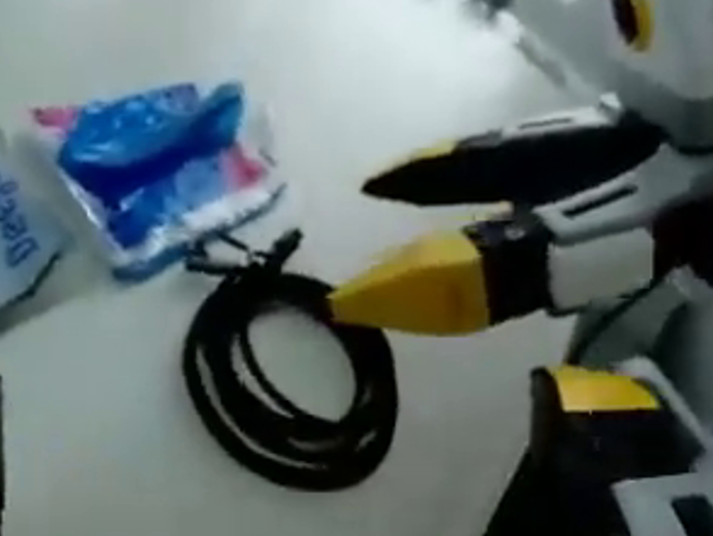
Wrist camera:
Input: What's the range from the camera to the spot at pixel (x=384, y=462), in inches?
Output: 9.5 inches
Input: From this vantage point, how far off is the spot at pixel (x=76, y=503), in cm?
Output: 15.4 centimetres
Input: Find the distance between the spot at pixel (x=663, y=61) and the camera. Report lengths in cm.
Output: 13.7 centimetres
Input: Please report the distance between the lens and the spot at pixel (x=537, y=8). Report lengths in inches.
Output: 72.7 inches
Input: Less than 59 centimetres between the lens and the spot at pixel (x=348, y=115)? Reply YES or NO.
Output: YES
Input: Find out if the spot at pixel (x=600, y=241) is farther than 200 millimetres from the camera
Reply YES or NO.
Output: NO
